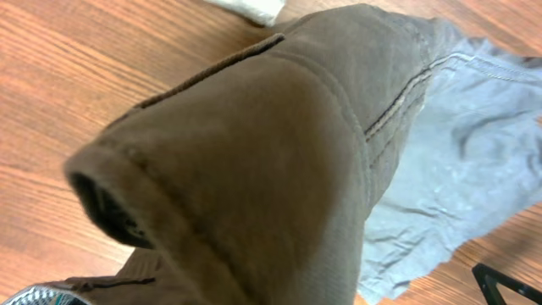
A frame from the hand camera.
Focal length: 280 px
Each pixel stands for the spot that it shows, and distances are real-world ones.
From the spot at pixel (477, 34) to the spot at pixel (151, 45) it is 35.2 cm.
In camera coordinates, the spot at pixel (200, 54) has a depth of 29.4 cm.
The camera depth at the spot at pixel (151, 45) is 29.0 cm.
Measured point to point, the spot at pixel (452, 274) and the spot at pixel (51, 280) are 56.2 cm apart.
